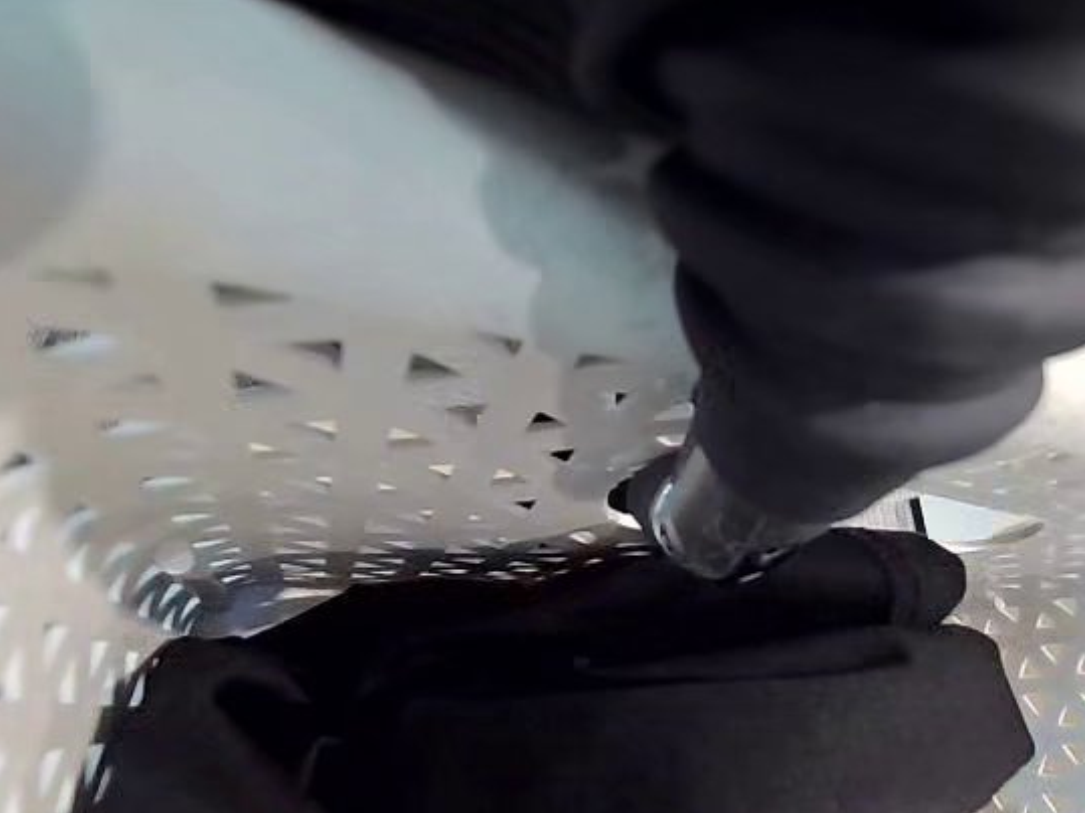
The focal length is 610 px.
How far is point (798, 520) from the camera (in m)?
0.086
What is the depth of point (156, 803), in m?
0.114
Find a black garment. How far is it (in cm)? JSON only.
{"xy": [564, 765], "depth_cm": 12.0}
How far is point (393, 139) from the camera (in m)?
0.060
